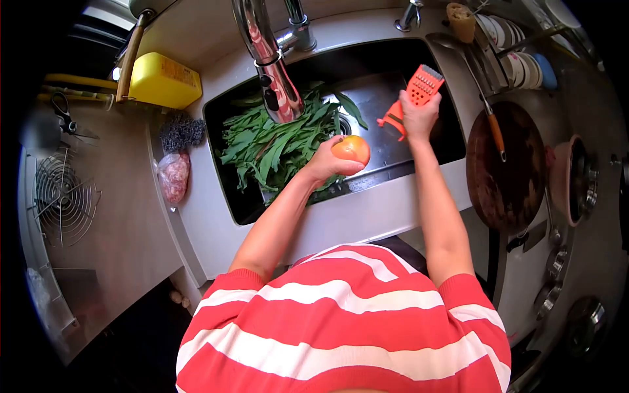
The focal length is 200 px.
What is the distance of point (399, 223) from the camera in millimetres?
442

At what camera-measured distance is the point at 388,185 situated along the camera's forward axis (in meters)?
0.428

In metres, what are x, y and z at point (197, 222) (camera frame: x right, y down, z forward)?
(-0.353, 0.049, 0.470)

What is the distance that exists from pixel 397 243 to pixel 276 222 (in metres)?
0.275

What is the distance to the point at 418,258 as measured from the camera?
1.368ft

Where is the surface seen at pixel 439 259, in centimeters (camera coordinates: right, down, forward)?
(18.6, 9.0, 28.6)

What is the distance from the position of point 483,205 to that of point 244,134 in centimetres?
65.1

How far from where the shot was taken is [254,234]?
33.8 cm

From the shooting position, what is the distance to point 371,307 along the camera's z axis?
0.698 ft

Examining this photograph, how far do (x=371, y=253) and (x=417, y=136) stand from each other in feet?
0.734

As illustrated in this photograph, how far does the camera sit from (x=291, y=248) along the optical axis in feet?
1.518

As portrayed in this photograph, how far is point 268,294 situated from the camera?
0.731 ft

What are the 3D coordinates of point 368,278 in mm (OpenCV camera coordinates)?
(59, 103, 267)

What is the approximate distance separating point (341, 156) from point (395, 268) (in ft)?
0.723

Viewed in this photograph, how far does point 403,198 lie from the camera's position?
16.97 inches

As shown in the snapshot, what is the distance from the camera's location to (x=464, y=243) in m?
0.277
